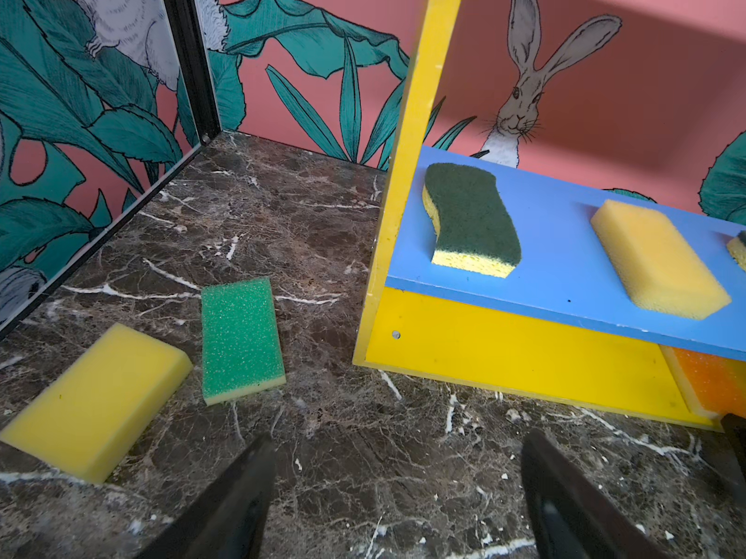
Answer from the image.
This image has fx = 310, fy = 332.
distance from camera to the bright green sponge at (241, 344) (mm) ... 307
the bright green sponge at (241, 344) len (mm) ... 114
